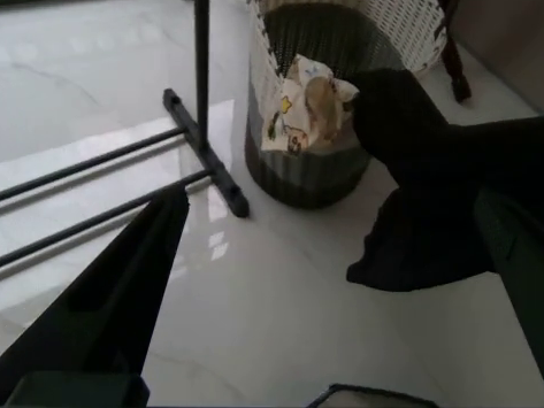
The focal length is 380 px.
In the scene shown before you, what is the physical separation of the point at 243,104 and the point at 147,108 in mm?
256

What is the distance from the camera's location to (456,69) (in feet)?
3.90

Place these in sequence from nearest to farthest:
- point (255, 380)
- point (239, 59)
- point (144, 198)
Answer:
point (255, 380) → point (144, 198) → point (239, 59)

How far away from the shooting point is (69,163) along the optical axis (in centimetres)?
89.1

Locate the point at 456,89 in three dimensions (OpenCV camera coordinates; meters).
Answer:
(0.617, -0.387, 1.208)

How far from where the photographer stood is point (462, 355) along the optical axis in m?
0.80

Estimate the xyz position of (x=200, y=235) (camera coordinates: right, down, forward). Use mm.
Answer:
(-158, 69, 850)

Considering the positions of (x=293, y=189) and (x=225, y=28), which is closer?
(x=293, y=189)

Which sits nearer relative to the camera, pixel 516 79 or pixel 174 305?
pixel 174 305

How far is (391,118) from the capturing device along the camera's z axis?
1.488ft

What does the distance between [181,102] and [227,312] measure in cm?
54.9

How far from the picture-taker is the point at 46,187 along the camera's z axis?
2.782 feet

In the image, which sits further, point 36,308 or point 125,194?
point 125,194

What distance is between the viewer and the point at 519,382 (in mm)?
786

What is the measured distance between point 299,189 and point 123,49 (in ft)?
2.34

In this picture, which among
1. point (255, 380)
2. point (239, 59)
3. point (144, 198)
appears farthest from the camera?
point (239, 59)

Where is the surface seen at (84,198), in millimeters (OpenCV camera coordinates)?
(-412, -13, 852)

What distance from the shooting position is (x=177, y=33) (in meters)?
1.18

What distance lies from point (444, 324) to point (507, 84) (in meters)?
1.00

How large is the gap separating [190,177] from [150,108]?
26.4 cm

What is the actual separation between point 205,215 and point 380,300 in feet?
1.46

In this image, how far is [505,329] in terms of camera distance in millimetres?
848

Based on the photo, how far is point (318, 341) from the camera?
2.530 ft
